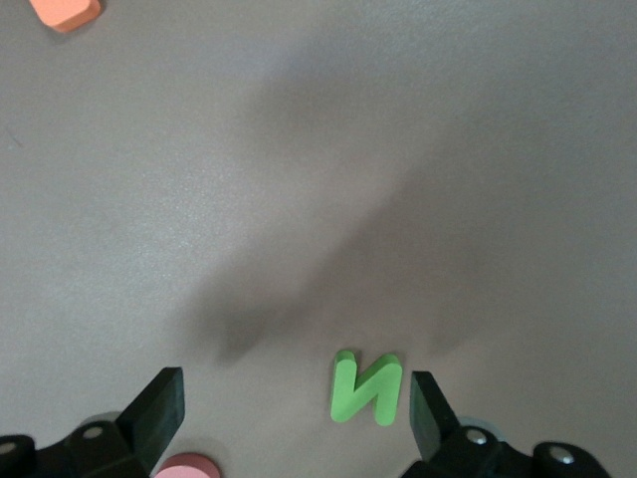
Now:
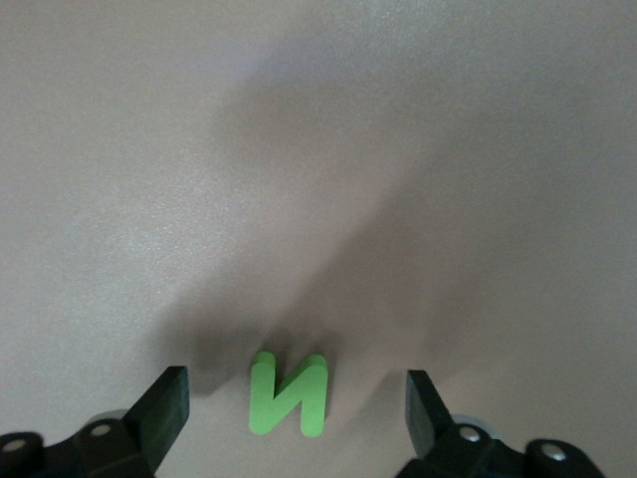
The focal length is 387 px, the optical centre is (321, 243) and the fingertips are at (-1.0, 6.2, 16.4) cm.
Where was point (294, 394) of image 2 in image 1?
[372, 388]
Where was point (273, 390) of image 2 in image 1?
[353, 384]
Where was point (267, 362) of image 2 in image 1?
[350, 360]
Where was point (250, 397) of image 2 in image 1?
[332, 390]
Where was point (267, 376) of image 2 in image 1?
[349, 372]
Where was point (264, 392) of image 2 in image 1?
[345, 385]
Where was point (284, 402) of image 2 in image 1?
[362, 395]
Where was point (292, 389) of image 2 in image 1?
[370, 384]
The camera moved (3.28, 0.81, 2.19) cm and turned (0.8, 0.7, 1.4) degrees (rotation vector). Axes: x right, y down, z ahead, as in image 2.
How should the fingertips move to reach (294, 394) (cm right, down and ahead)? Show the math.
In image 1: (372, 388)
Lens distortion: small
Corrected for the turn = (372, 388) rotated by (-0.8, -0.7, -1.4) degrees = (371, 393)
Parallax in x = 371 - 294 = 77 px
Pixels from centre = 371 - 321 = 50 px
Depth = (focal length × move right - pixels from centre × move ahead) / parallax = (387 × 3.28 - 50 × 2.19) / 77 = (1269.36 - 109.5) / 77 = 1159.86 / 77 = 15.1 cm
Right of the camera = (x - centre x) × depth / focal length = (294 - 321) × 15.1 / 387 = -1.1 cm
Down from the camera = (y - centre y) × depth / focal length = (394 - 243) × 15.1 / 387 = 5.9 cm
Offset = (right, down, depth) - fingertips = (-1.1, 5.9, 15.1) - (-1.0, 6.2, 16.4) = (-0.1, -0.3, -1.3) cm
Is that point where the fingertips would close? yes
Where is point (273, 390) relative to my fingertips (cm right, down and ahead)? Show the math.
In image 1: (353, 384)
Lens distortion: small
Corrected for the turn = (353, 384) rotated by (-0.8, -0.7, -1.4) degrees = (352, 389)
Parallax in x = 352 - 273 = 79 px
Pixels from centre = 352 - 321 = 31 px
Depth = (focal length × move right - pixels from centre × move ahead) / parallax = (387 × 3.28 - 31 × 2.19) / 79 = (1269.36 - 67.89) / 79 = 1201.47 / 79 = 15.2 cm
Right of the camera = (x - centre x) × depth / focal length = (273 - 321) × 15.2 / 387 = -1.9 cm
Down from the camera = (y - centre y) × depth / focal length = (390 - 243) × 15.2 / 387 = 5.8 cm
Offset = (right, down, depth) - fingertips = (-1.9, 5.8, 15.2) - (-1.0, 6.2, 16.4) = (-0.9, -0.4, -1.2) cm
Is that point where the fingertips would close? yes
